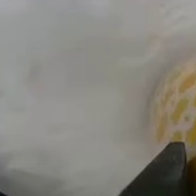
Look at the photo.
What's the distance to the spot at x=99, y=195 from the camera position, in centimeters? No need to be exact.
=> 22 cm from the camera.
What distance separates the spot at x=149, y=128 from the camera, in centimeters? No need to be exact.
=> That's 21 cm.
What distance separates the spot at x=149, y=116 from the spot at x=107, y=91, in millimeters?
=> Looks like 25 mm.
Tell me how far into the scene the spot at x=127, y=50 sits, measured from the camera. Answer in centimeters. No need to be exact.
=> 20 cm from the camera.
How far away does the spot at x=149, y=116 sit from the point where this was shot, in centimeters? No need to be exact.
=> The depth is 20 cm.
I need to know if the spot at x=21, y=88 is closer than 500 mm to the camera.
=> yep
